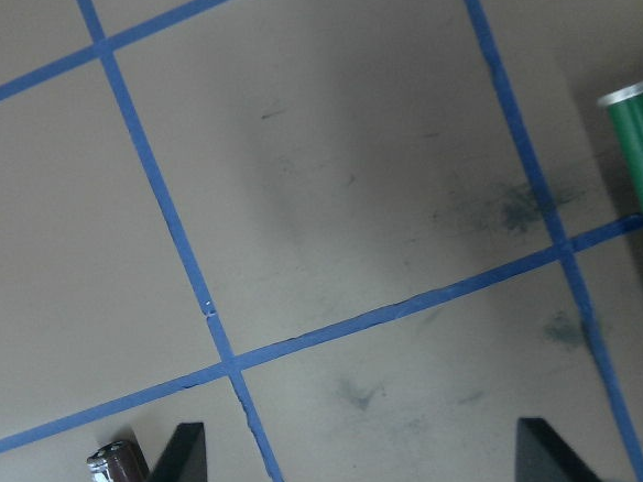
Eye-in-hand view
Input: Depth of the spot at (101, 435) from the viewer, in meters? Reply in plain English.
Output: The spot at (101, 435) lies at roughly 0.378 metres from the camera.
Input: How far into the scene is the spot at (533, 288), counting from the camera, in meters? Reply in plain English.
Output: The estimated depth of the spot at (533, 288) from the camera is 0.344 metres.
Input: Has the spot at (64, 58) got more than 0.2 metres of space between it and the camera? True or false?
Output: true
